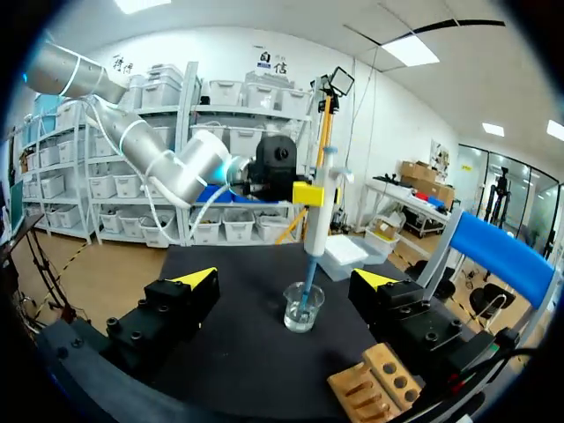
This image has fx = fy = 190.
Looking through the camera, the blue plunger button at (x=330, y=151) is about 0.21 m away.
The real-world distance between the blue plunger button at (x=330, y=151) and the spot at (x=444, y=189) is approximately 3.20 m.
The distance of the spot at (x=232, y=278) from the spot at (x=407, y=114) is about 3.76 m.
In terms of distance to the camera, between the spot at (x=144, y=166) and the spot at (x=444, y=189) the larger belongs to the spot at (x=444, y=189).
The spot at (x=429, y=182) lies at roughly 2.39 m from the camera.
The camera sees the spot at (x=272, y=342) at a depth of 0.26 m.
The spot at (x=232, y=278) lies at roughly 0.41 m from the camera.
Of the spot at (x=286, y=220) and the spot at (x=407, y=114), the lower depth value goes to the spot at (x=286, y=220).
